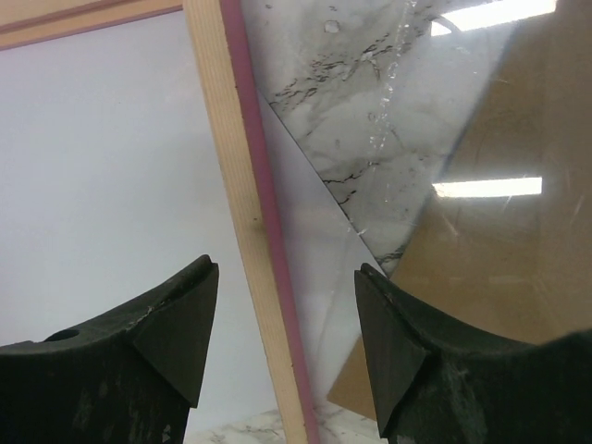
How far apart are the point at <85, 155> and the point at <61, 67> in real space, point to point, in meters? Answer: 0.045 meters
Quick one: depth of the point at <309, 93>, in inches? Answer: 6.3 inches
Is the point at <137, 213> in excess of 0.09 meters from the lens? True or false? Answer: true
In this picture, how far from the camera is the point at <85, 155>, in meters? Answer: 0.200 meters
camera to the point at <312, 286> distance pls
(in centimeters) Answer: 20.2 centimeters
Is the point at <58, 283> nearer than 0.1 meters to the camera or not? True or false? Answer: false
